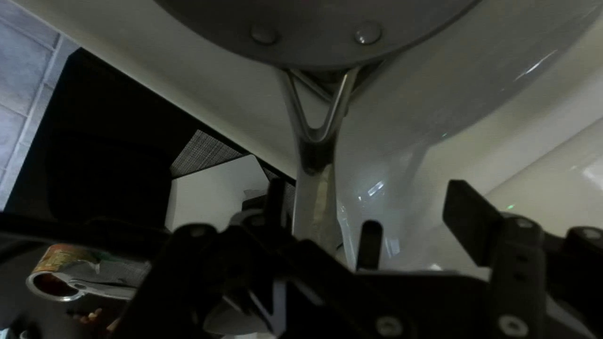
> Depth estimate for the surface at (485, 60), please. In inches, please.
9.8
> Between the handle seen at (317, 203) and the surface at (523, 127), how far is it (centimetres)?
20.1
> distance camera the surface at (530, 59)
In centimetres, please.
24.7
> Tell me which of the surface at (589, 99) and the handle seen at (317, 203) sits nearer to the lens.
handle seen at (317, 203)
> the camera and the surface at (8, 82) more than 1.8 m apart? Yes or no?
No.
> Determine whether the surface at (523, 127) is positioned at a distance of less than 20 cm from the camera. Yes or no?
No.
